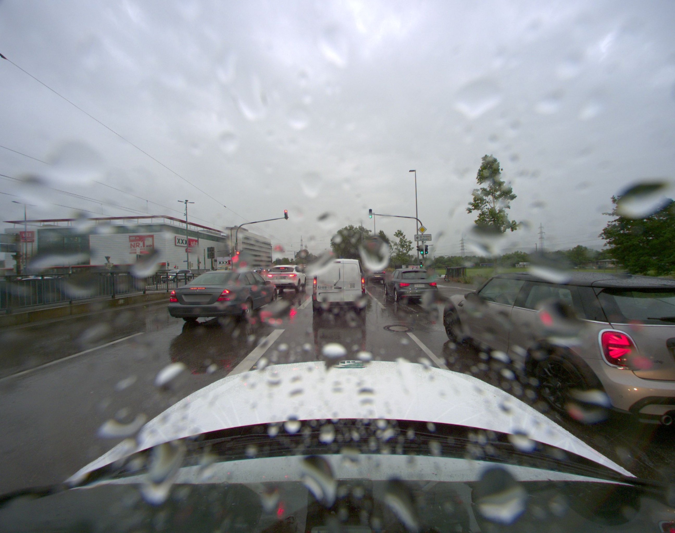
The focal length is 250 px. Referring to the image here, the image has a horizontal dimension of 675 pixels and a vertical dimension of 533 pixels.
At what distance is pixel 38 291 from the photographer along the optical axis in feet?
23.1

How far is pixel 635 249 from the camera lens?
1240 inches

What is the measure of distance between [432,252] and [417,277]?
14.3 m

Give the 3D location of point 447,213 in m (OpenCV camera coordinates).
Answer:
(9.18, -4.48, 22.16)

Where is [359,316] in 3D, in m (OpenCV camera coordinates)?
(0.53, 1.55, 7.71)

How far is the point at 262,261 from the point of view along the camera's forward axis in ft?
45.8

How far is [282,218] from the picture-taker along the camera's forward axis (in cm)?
2318

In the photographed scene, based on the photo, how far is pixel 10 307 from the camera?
642 cm

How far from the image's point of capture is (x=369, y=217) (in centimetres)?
2296

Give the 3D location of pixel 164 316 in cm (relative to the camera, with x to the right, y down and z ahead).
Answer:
(-426, 122, 606)

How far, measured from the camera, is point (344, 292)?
7.72 meters

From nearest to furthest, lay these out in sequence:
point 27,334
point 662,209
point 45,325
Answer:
point 27,334, point 45,325, point 662,209

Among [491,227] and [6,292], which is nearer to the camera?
[6,292]

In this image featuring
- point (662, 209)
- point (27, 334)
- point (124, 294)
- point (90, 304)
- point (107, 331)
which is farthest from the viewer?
point (662, 209)

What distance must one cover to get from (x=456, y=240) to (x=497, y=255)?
5873 millimetres

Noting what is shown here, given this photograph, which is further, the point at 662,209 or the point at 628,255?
the point at 628,255

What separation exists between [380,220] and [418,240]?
3.91 metres

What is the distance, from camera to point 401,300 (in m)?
9.76

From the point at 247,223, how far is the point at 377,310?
61.6 ft

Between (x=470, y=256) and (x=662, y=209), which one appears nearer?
(x=470, y=256)

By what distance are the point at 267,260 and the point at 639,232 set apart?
136 feet

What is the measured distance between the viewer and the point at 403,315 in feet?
31.8

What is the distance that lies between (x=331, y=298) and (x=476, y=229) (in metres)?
18.5
